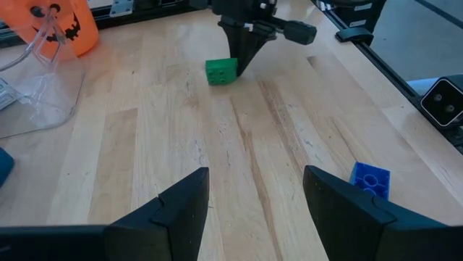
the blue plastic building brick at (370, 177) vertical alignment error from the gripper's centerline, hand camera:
0.065 m down
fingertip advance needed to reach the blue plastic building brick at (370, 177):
0.105 m
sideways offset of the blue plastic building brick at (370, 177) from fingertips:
0.125 m to the right
